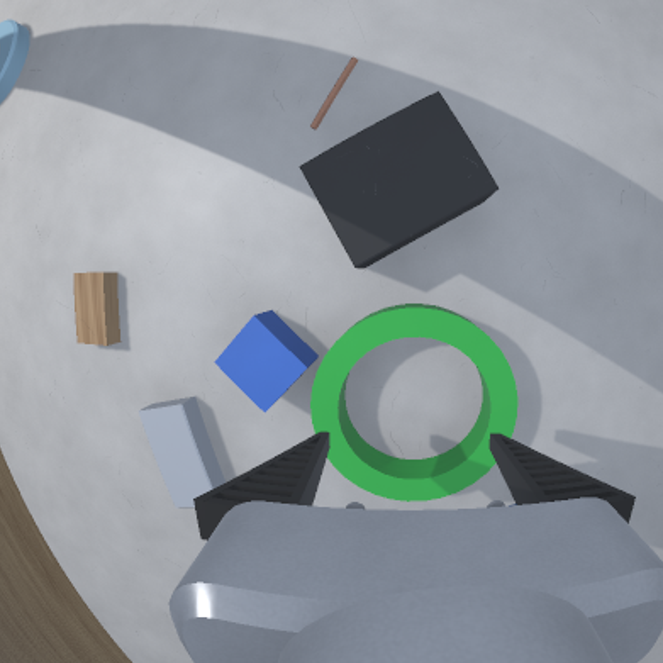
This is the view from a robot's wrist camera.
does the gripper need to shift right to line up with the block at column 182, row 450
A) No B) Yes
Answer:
A
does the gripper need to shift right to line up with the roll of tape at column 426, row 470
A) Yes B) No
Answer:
A
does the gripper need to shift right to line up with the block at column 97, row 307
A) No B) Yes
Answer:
A
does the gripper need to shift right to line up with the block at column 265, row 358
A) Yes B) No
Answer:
B
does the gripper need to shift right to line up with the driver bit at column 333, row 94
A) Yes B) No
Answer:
B
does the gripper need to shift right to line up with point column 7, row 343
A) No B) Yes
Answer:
A
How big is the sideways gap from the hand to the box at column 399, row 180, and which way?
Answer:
Left by 0.5 centimeters
